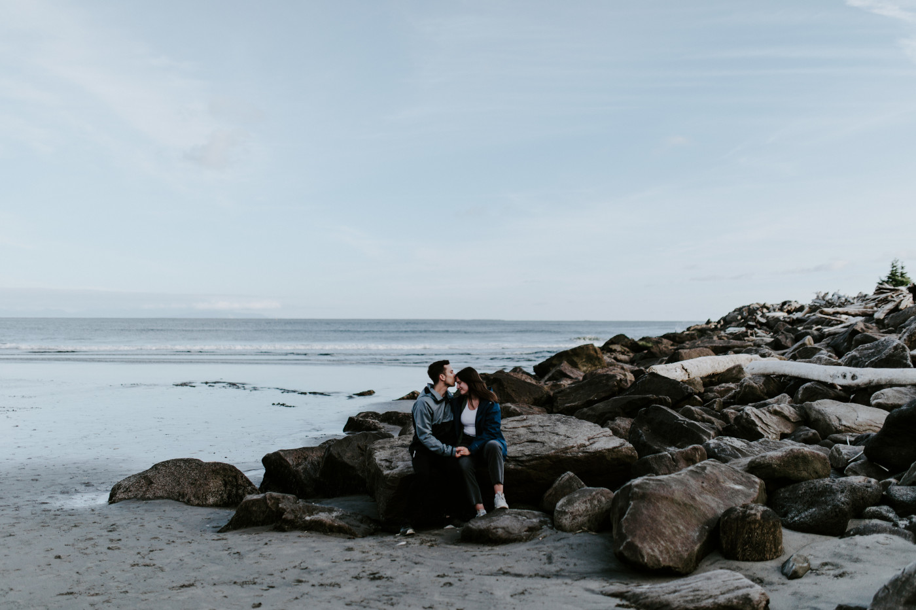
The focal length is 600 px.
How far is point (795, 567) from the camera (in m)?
3.99
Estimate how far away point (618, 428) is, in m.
8.29
